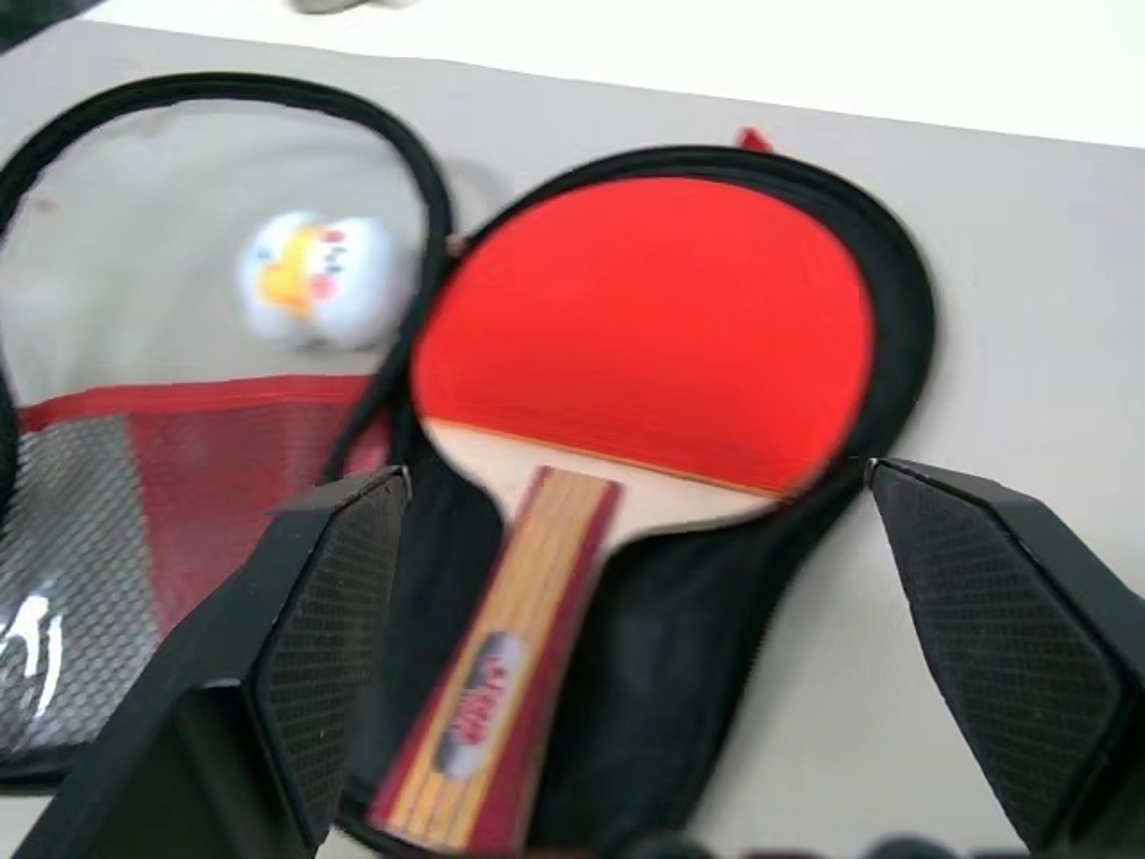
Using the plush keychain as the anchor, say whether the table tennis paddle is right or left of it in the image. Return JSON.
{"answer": "right"}
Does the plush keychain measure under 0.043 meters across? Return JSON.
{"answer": false}
